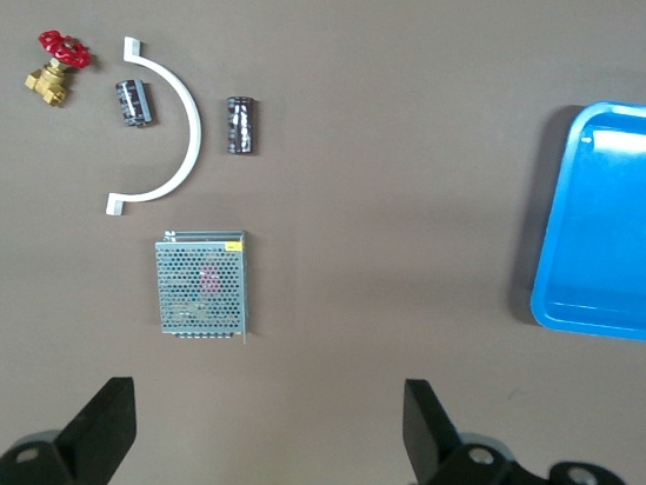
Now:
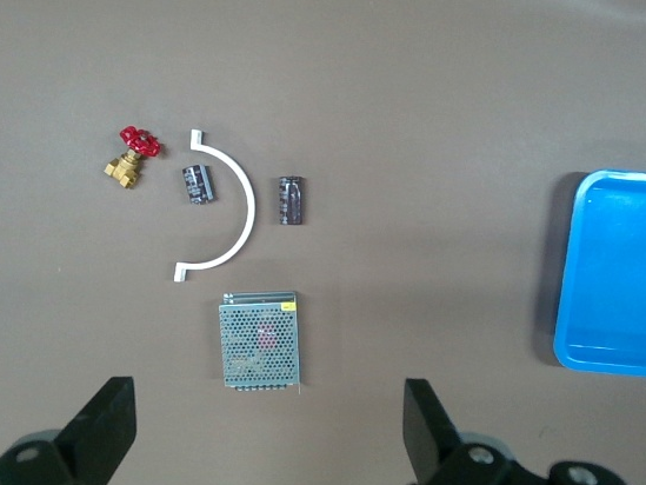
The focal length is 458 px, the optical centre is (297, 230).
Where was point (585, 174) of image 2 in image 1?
[582, 108]
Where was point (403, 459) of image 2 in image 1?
[358, 418]
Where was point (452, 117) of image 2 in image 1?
[432, 33]
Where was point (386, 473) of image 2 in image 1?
[340, 432]
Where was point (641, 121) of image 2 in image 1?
out of view
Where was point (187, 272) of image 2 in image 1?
[124, 205]
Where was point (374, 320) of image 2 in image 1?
[333, 267]
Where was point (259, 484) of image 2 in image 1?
[203, 437]
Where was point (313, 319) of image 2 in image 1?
[264, 263]
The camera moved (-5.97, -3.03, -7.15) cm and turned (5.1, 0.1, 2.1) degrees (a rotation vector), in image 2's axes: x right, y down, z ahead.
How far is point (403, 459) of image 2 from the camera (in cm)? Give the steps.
Match in image 1: (358, 418)
Lens distortion: small
Corrected for the turn = (358, 418) rotated by (-5.1, -0.1, -2.1) degrees = (368, 465)
Shift in x = 368 - 403 = -35 px
Pixels from centre = 368 - 297 = 71 px
Depth = (focal length * move right - pixels from centre * move ahead) / shift = (458 * (-5.97) - 71 * (-7.15)) / (-35) = (-2734.26 - (-507.65)) / (-35) = -2226.61 / (-35) = 63.6 cm
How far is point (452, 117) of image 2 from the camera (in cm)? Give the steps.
Match in image 1: (432, 33)
Lens distortion: small
Corrected for the turn = (432, 33) rotated by (-5.1, -0.1, -2.1) degrees = (420, 75)
Shift in y = 75 - 117 = -42 px
Pixels from centre = 75 - 230 = -155 px
Depth = (focal length * move down - pixels from centre * move ahead) / shift = (458 * (-3.03) - (-155) * (-7.15)) / (-42) = (-1387.74 - 1108.25) / (-42) = -2495.99 / (-42) = 59.4 cm
